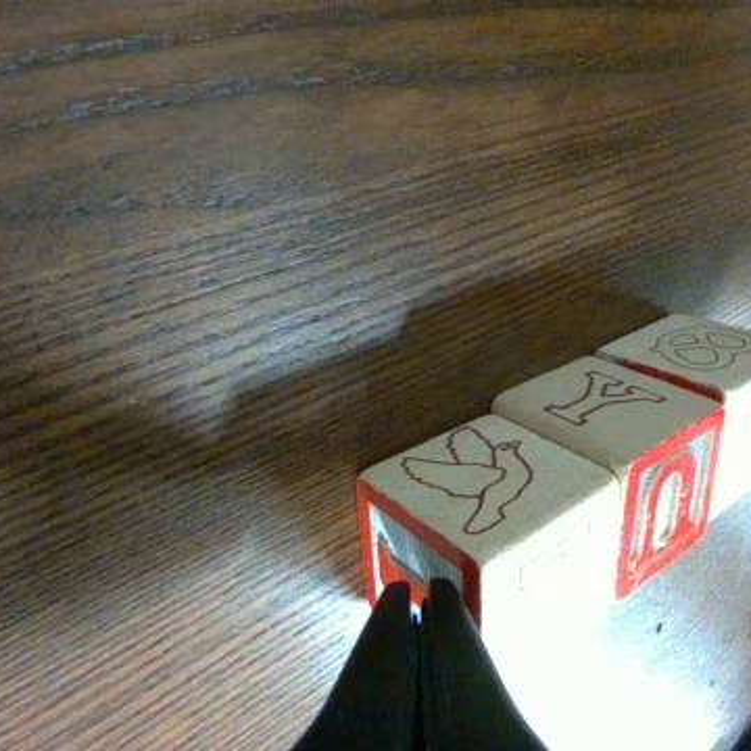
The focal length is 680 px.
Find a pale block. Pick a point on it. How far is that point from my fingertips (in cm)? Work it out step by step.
Where the fingertips would meet: at (418, 616), depth ≈ 9.5 cm
Pale block: at (612, 414), depth ≈ 12.0 cm
Ahead = object depth - fingertip depth = 12.0 - 9.5 = 2.5 cm
Right of the fingertips ≈ 3.4 cm
Down from the fingertips ≈ -2.7 cm
Total distance = sqrt(ahead^2 + right^2 + down^2) = sqrt(2.5^2 + 3.4^2 + (-2.7)^2) = 5.0 cm
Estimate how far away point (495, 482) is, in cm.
10.5
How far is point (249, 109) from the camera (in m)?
0.082
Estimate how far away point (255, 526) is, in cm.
10.1
